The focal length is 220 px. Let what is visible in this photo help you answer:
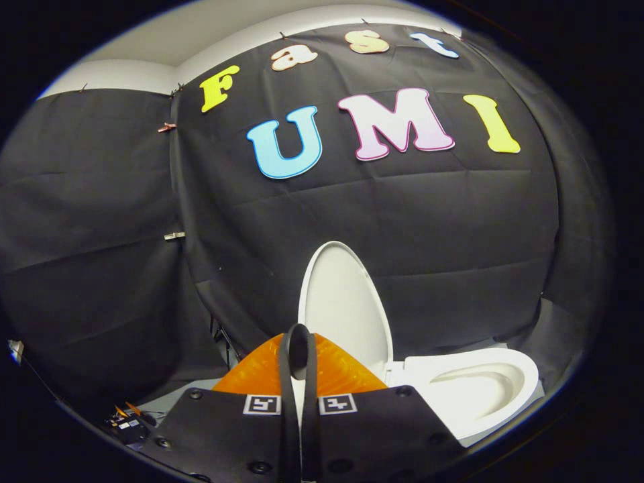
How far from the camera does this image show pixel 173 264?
937 millimetres

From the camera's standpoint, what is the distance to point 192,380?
91.7 centimetres

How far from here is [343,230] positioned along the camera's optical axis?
794 millimetres

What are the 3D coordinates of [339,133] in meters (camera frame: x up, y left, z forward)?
(0.458, -0.072, 0.726)

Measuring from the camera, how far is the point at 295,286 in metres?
0.914

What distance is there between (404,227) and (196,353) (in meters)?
1.358

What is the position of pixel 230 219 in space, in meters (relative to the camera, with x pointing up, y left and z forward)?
(0.119, 0.406, 0.918)

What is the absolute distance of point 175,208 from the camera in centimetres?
94.9

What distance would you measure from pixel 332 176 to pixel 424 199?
33.8 centimetres

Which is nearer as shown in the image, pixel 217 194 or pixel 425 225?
pixel 425 225

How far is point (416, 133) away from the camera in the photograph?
2.135ft

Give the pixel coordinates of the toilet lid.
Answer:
[344, 306]

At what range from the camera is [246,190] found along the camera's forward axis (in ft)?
2.841

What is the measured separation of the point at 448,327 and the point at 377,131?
3.052 ft

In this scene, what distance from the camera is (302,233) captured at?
2.757ft

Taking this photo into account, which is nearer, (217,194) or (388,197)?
(388,197)

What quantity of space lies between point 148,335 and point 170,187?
2.969 feet
